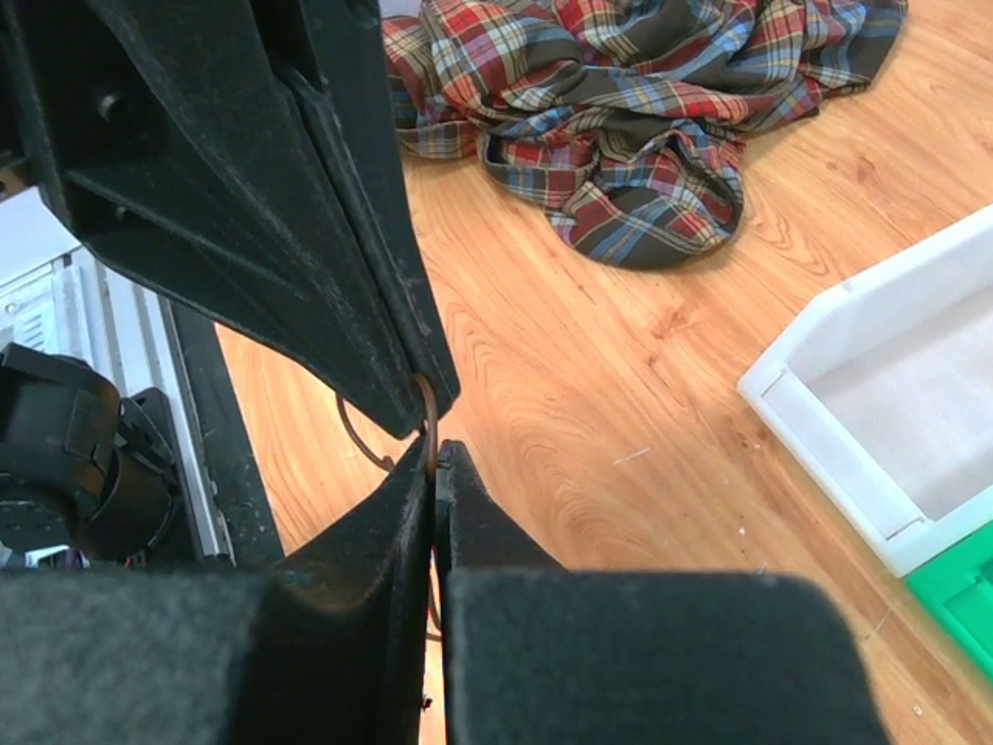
**Question:** Looking at the image, how far left or right of the fingertips is the plaid shirt at (602, 97)? Reply in plain English.
**Answer:** The lateral offset of the plaid shirt at (602, 97) from the gripper fingertips is 3.8 in right.

**Question:** sideways move needed to align with the white plastic bin at (936, 387)? Reply in plain English.
**Answer:** The off-center distance of the white plastic bin at (936, 387) from the gripper centerline is 10.5 in right.

